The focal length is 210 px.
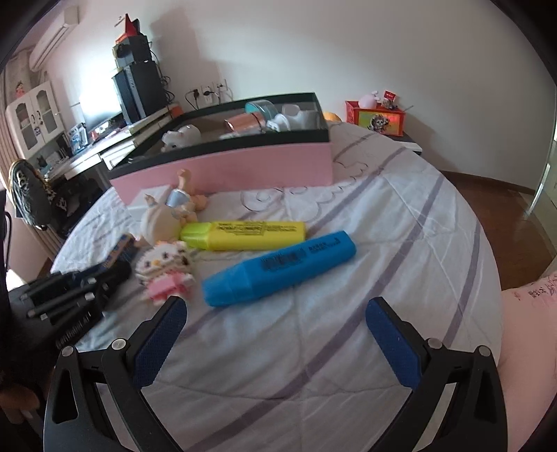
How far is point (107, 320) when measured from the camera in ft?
0.418

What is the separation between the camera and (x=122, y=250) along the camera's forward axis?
0.163 meters

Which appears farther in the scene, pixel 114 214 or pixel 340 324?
pixel 114 214

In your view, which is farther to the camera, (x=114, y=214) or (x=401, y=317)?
(x=114, y=214)

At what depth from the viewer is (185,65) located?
3.163 feet

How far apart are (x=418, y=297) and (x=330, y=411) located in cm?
8.6

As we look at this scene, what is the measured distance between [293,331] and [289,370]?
0.076ft

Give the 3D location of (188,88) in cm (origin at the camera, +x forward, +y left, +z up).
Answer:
(108.9, 57.1, 100.1)

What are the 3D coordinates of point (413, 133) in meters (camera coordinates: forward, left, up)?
(1.157, -0.992, 0.747)

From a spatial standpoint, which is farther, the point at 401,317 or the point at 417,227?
the point at 417,227

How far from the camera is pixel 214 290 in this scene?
12.6cm

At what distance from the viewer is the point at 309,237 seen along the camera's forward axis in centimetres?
16.0

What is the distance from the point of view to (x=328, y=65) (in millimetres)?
943

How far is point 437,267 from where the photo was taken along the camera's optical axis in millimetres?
119

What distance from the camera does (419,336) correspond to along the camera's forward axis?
67 mm

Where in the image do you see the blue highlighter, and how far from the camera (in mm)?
[279,269], 130 mm

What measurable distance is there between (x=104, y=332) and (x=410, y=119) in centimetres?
170.2

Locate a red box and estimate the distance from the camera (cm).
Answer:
(376,118), 97.3 cm

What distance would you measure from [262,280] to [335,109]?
54.68 inches
